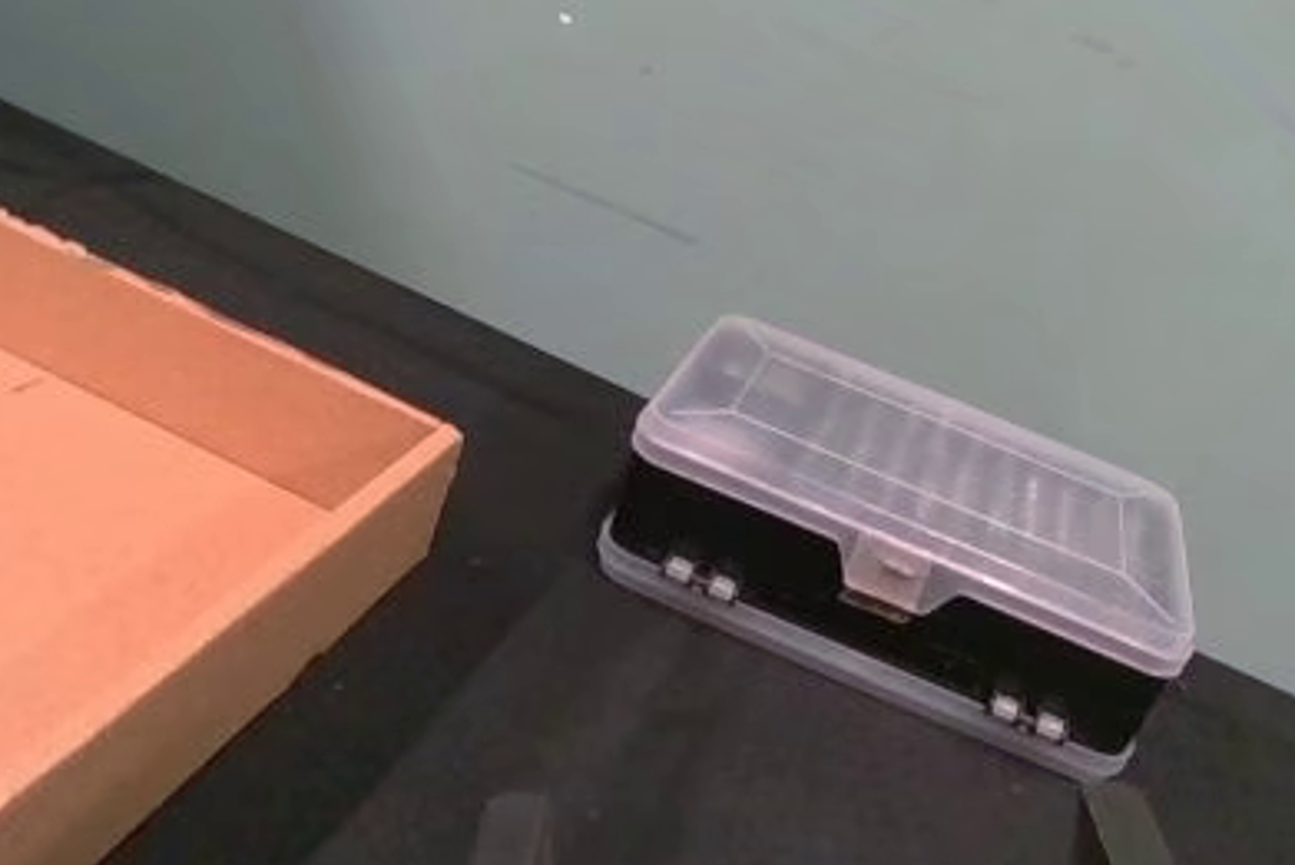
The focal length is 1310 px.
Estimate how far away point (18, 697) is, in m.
0.262
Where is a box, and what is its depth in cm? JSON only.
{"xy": [952, 561], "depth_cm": 33.1}
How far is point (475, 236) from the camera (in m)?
0.768
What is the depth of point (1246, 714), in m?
0.401
